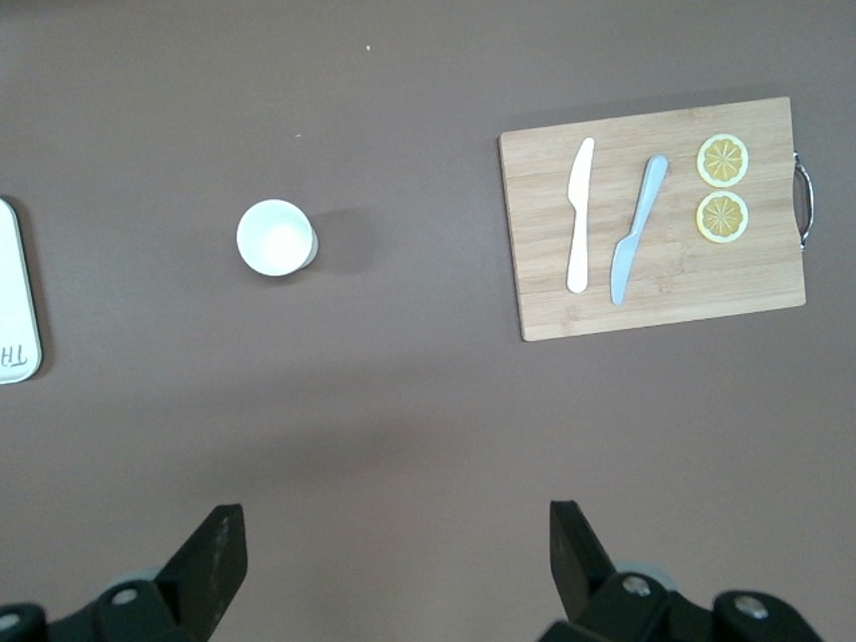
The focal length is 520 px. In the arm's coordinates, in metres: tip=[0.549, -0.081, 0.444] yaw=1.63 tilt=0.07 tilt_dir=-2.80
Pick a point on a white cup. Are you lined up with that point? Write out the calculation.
White cup: at (277, 241)
Going straight down, the gripper lands at: (426, 354)
Gap right in the picture ~ -0.158 m
Gap up in the picture ~ 0.130 m
Picture right, in the arm's axes = (cos(yaw), sin(yaw)) = (cos(1.63), sin(1.63)) = (-0.059, 0.998)
Picture up, in the arm's axes = (-sin(yaw), cos(yaw)) = (-0.998, -0.059)
Move = gap right * picture right + gap up * picture up = -0.158 * (-0.059, 0.998) + 0.130 * (-0.998, -0.059) = (-0.120, -0.165) m
New position = tip + move = (0.549, -0.081) + (-0.120, -0.165) = (0.429, -0.246) m
Length of the move = sqrt((-0.120)**2 + (-0.165)**2) = 0.204 m
Lined up (within 0.02 m)? 0.204 >= 0.02, so no
